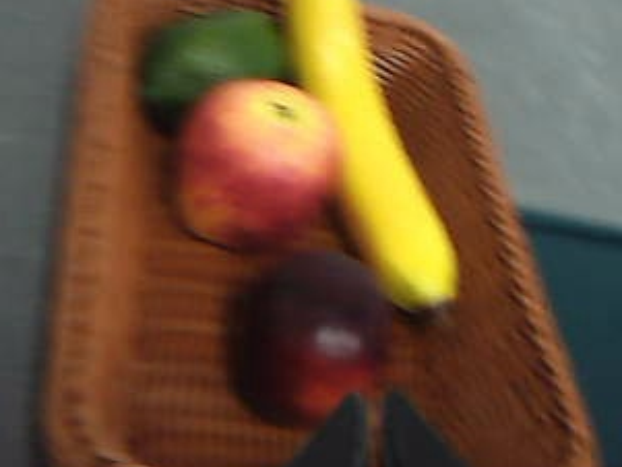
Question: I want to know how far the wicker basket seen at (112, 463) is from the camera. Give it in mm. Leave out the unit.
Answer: 279

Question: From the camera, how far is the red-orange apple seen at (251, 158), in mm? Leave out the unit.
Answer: 373

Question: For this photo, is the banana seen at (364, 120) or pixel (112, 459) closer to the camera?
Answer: pixel (112, 459)

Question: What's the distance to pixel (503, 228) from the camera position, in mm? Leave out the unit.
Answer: 414

